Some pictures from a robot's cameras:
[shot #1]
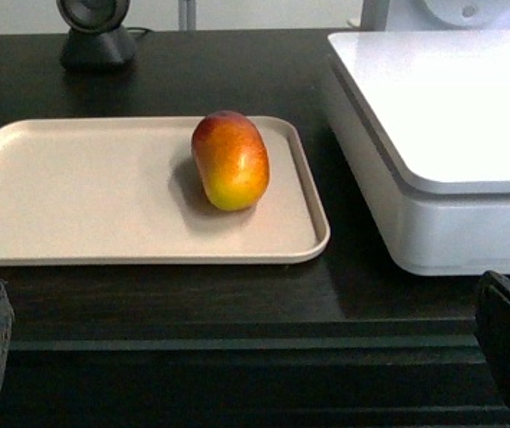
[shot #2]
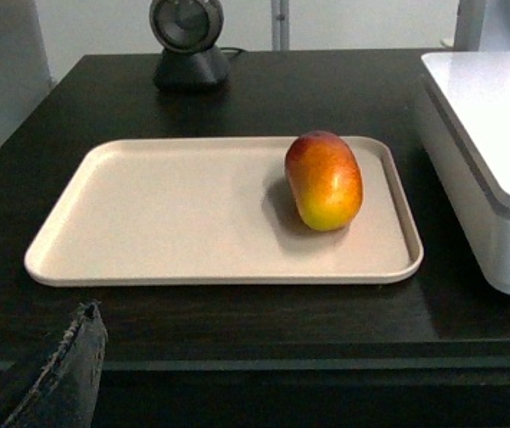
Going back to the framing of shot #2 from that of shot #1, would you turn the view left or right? left
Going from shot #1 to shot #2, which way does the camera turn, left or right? left
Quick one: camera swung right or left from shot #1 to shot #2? left
